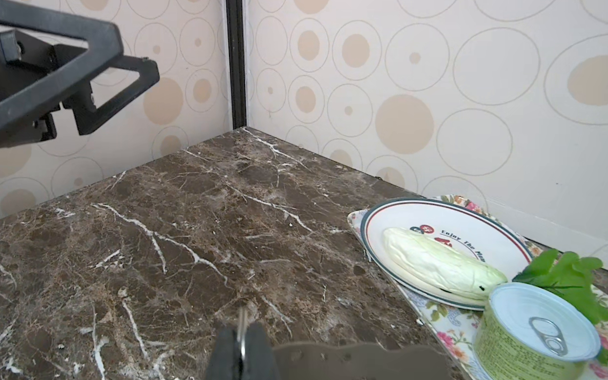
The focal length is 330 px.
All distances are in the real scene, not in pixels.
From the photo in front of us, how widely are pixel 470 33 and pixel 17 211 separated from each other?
32.79 inches

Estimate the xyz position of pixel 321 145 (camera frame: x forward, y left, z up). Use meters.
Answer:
(0.772, -0.033, 0.098)

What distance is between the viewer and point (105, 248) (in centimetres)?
44.5

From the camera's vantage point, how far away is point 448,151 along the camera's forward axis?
0.613 m

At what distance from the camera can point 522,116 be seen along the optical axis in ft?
1.742

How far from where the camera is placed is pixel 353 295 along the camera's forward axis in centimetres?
42.8

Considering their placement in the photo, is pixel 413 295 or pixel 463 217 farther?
pixel 463 217

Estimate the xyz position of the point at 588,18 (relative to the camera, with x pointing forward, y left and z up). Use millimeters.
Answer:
(451, -335, 197)

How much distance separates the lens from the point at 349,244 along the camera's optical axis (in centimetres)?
50.3

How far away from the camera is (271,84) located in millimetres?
801

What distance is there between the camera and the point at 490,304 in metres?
0.353

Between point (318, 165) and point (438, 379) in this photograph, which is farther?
point (318, 165)

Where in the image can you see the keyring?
(551,338)

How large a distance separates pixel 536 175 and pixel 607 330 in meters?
0.205

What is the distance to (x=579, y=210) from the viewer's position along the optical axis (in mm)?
539

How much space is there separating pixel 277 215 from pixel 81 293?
0.298 metres

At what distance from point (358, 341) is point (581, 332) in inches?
7.19

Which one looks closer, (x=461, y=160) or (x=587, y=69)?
(x=587, y=69)
